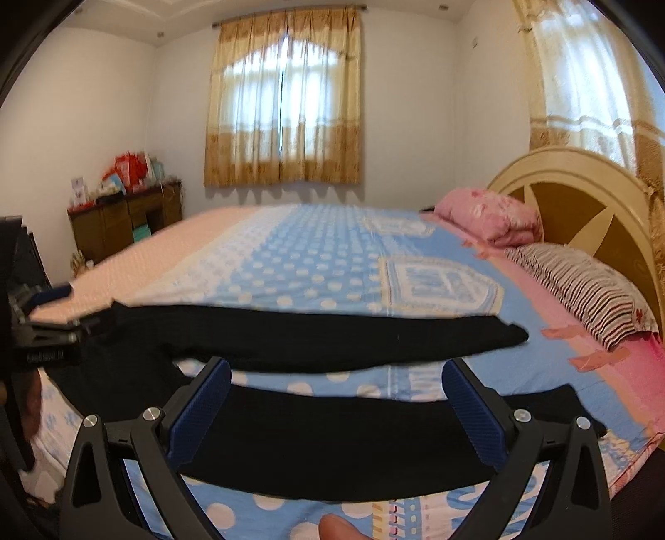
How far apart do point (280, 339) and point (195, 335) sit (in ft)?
0.47

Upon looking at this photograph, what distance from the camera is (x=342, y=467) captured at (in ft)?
0.66

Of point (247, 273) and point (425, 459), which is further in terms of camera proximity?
point (247, 273)

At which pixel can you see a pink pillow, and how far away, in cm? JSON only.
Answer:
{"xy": [491, 216], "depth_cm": 95.3}

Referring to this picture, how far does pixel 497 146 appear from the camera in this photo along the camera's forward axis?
1.33 m

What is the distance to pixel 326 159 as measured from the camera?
209.0cm

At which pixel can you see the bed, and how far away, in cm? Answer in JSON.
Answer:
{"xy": [316, 266], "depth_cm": 66.2}

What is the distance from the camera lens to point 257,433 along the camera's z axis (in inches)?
9.26

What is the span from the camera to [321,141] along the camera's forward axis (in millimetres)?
2023

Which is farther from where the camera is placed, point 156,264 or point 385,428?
point 156,264

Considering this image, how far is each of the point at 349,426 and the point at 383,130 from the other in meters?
2.37

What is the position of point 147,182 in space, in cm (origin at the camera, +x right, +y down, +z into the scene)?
(-186.2, -102.3, 187.2)

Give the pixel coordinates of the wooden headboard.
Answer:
[582, 208]

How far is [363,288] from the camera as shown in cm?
56.2

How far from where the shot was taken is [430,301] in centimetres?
52.4

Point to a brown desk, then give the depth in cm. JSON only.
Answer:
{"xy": [125, 220], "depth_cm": 151.8}

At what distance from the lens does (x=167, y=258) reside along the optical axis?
2.290ft

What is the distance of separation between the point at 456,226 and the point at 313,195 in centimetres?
151.9

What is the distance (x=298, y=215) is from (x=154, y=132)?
2430 mm

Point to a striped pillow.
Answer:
(582, 291)

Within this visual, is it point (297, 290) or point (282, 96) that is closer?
point (297, 290)

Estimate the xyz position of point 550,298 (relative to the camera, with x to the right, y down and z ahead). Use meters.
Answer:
(0.611, 0.037, 0.532)
